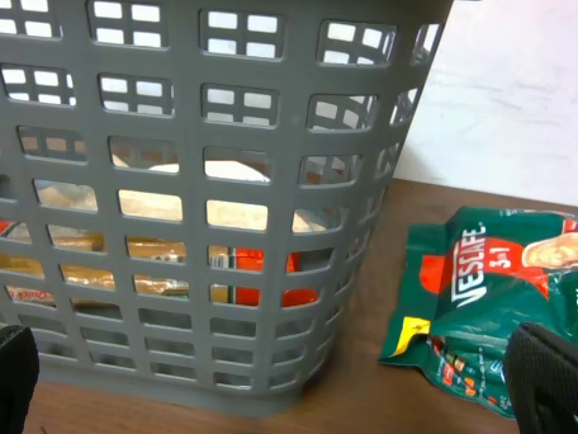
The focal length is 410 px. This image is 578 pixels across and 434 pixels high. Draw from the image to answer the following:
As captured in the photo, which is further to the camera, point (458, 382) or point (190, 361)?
point (458, 382)

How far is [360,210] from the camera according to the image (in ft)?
0.554

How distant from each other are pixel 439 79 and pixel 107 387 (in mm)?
500

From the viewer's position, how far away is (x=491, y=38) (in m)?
0.494

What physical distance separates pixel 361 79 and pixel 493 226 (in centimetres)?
29.5

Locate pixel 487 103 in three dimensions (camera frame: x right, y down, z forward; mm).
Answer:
(258, -148, 536)

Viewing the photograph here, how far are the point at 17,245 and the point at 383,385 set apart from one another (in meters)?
0.245

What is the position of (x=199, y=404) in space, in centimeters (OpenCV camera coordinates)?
(-5.7, 12.0, 26.3)

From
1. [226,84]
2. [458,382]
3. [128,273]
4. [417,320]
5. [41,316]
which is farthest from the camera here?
[417,320]

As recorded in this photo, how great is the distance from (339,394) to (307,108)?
0.724 ft

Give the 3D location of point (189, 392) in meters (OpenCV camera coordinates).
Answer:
(-0.062, 0.110, 0.257)

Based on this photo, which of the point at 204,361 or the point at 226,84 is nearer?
the point at 226,84

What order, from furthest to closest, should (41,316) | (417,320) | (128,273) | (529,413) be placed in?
(417,320)
(41,316)
(128,273)
(529,413)

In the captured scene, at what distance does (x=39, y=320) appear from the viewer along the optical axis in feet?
0.739

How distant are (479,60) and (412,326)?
1.198 ft

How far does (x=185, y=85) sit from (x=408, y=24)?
72 mm

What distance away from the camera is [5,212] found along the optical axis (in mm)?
169

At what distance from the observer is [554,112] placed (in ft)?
1.729

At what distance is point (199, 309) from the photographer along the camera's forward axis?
19.6 centimetres

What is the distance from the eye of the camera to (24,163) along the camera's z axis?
0.153m

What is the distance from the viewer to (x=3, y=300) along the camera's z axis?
0.691 feet

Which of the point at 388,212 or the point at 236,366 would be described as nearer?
the point at 236,366

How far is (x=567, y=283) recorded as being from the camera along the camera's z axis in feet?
0.903
